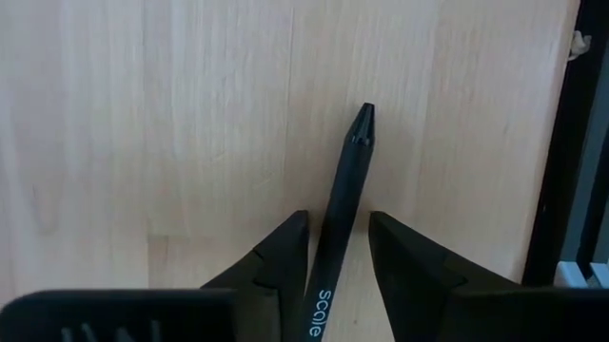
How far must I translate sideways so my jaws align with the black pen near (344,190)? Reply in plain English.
The off-center distance of the black pen from the gripper centerline is 0.2 centimetres to the right.
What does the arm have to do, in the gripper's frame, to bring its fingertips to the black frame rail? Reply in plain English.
The TCP reaches the black frame rail after a tool-frame translation of 7.8 centimetres to the right, 2.9 centimetres up and 0.6 centimetres forward.
